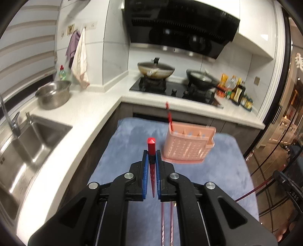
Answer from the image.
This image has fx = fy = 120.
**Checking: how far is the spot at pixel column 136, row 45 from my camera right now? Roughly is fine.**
38 in.

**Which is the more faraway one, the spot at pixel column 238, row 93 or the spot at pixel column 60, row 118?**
The spot at pixel column 238, row 93.

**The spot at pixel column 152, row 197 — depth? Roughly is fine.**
12 in.

